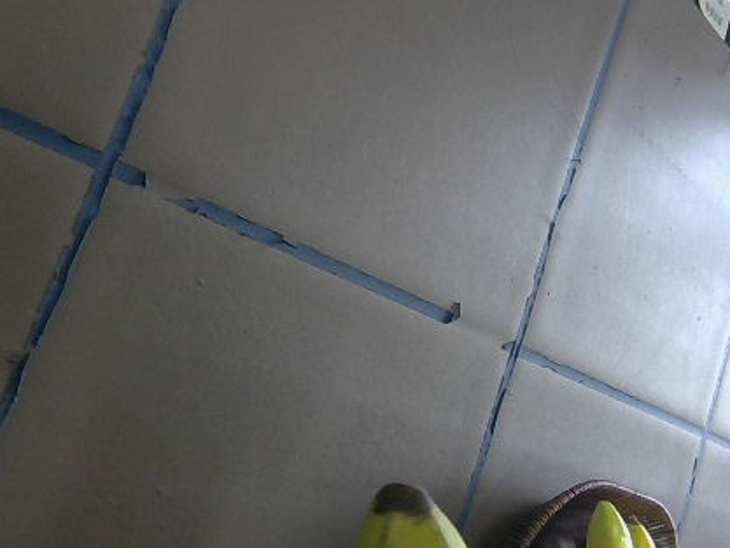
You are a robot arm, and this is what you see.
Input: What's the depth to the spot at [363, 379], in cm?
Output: Around 58 centimeters.
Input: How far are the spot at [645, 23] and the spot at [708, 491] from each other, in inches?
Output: Around 22 inches.
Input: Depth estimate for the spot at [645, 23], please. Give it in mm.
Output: Around 765 millimeters.
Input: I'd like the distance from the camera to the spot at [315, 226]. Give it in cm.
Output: Around 53 centimeters.
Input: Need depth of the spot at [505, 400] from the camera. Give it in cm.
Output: Around 70 centimeters.
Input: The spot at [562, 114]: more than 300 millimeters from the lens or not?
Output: Yep.
